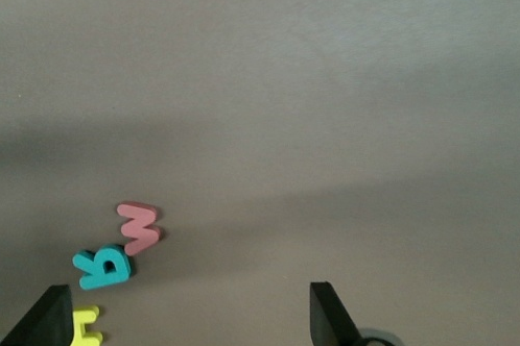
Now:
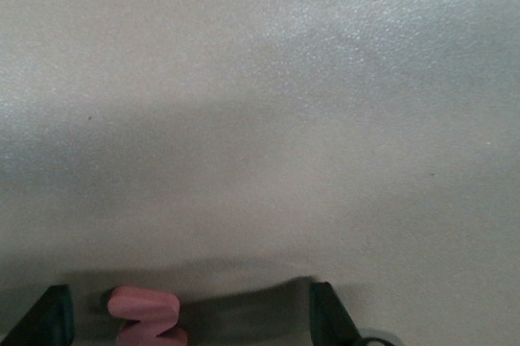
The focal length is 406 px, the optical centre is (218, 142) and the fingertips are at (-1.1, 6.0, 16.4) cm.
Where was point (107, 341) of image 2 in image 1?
[114, 231]
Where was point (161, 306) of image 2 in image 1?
[146, 212]
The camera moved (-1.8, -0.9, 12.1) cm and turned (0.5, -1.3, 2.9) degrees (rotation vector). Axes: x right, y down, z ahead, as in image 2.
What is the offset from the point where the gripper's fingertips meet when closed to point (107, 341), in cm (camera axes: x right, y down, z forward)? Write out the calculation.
In image 1: (114, 231)
Lens distortion: small
Corrected for the turn = (114, 231) rotated by (-0.5, 1.3, -2.9) degrees = (128, 239)
Disparity in y = 239 - 341 = -102 px
Pixels from centre = 239 - 142 = 97 px
Depth = (focal length × move down - pixels from centre × move ahead) / disparity = (406 × (-0.9) - 97 × 12.1) / (-102) = (-365.4 - 1173.7) / (-102) = -1539.1 / (-102) = 15.1 cm
Right of the camera = (x - centre x) × depth / focal length = (107 - 218) × 15.1 / 406 = -4.1 cm
Down from the camera = (y - centre y) × depth / focal length = (341 - 142) × 15.1 / 406 = 7.4 cm
Offset = (right, down, depth) - fingertips = (-4.1, 7.4, 15.1) - (-1.1, 6.0, 16.4) = (-3.0, 1.4, -1.3) cm
Between the fingers? maybe
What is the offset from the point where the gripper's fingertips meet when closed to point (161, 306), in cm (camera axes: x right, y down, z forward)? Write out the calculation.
In image 1: (146, 212)
Lens distortion: small
Corrected for the turn = (146, 212) rotated by (-0.5, 1.3, -2.9) degrees = (159, 219)
Disparity in y = 219 - 306 = -87 px
Pixels from centre = 219 - 142 = 77 px
Depth = (focal length × move down - pixels from centre × move ahead) / disparity = (406 × (-0.9) - 77 × 12.1) / (-87) = (-365.4 - 931.7) / (-87) = -1297.1 / (-87) = 14.9 cm
Right of the camera = (x - centre x) × depth / focal length = (161 - 218) × 14.9 / 406 = -2.1 cm
Down from the camera = (y - centre y) × depth / focal length = (306 - 142) × 14.9 / 406 = 6.0 cm
Offset = (right, down, depth) - fingertips = (-2.1, 6.0, 14.9) - (-1.1, 6.0, 16.4) = (-1.0, 0.0, -1.5) cm
Between the fingers? yes
